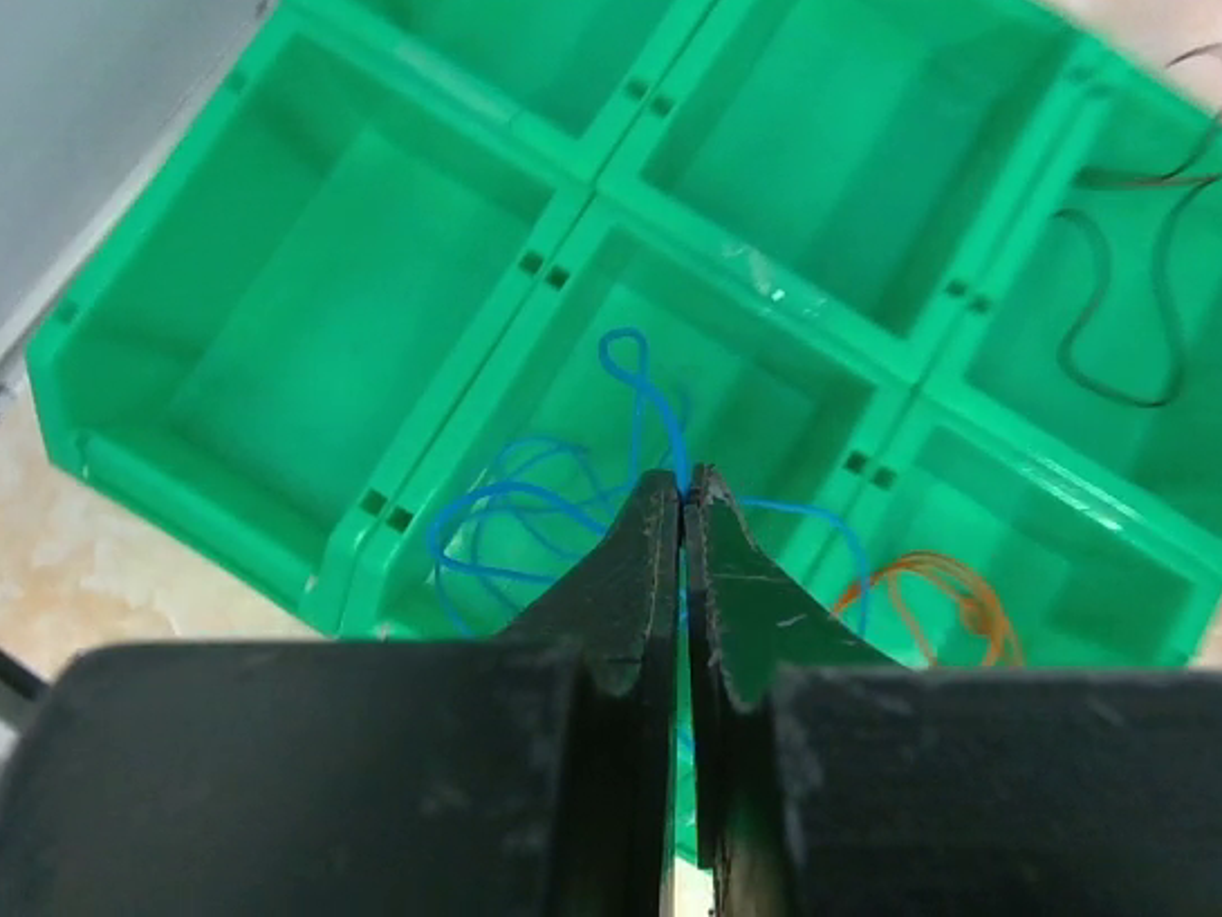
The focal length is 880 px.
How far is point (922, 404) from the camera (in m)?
0.278
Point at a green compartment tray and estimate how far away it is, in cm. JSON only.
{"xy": [272, 335], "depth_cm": 34.6}
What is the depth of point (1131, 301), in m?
0.365
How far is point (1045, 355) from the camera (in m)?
0.361
